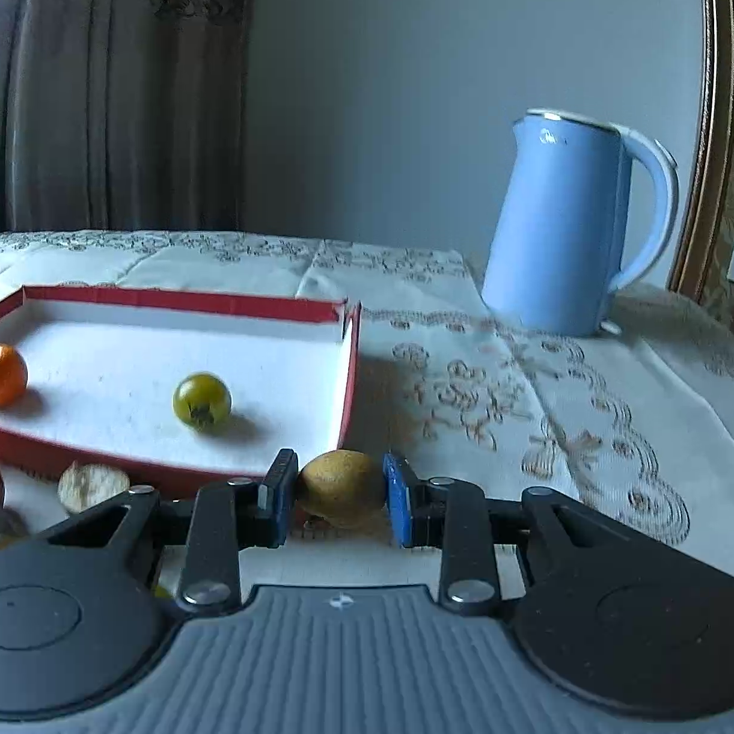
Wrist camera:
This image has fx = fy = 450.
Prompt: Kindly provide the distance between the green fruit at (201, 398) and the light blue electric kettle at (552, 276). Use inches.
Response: 13.8 in

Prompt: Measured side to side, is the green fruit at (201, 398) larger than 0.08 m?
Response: no

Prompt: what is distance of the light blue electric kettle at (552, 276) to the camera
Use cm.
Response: 41.3 cm

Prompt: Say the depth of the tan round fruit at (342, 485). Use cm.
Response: 12.1 cm

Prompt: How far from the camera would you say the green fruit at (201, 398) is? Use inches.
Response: 9.5 in

